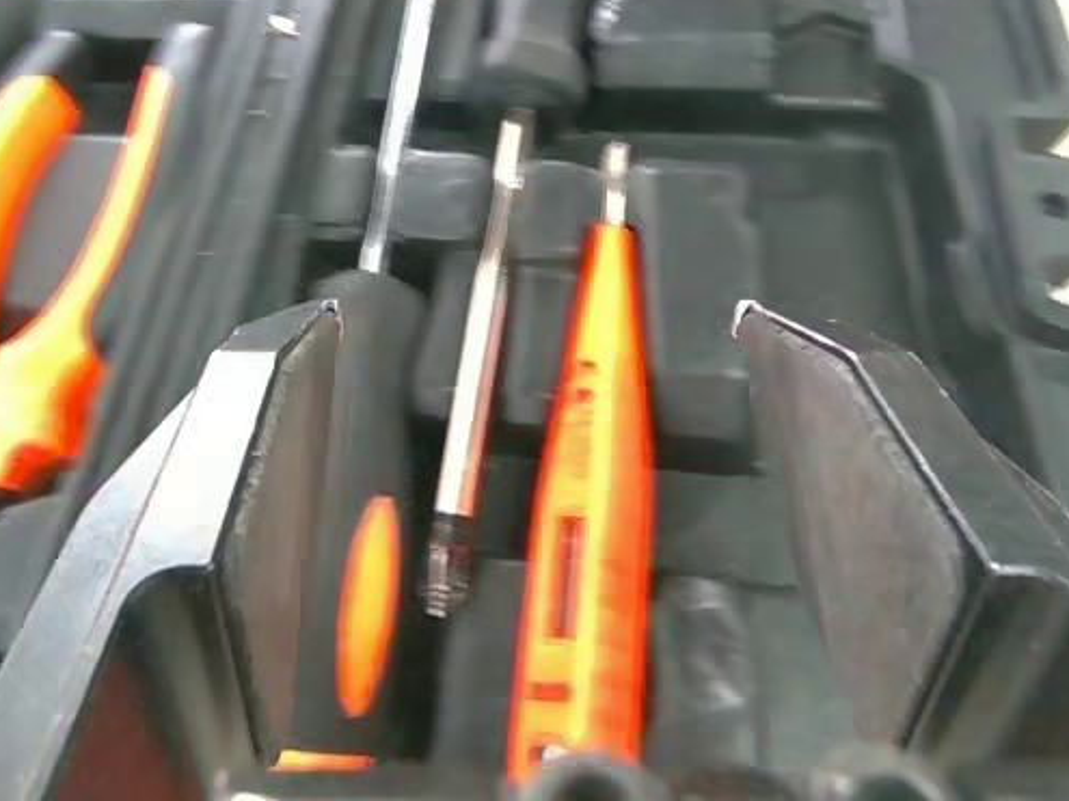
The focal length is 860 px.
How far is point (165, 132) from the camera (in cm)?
16.7
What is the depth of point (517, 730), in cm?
11.5
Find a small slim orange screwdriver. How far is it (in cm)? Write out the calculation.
Location: (586, 480)
Opposite edges: (542, 461), (654, 468)
Apparent span = sqrt((654 - 542)^2 + (468 - 461)^2) = 112 px
True span: about 1.7 cm
Distance = focal length * true span / apparent span = 860 * 1.7 / 112 = 13.1 cm
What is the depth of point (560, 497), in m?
0.13
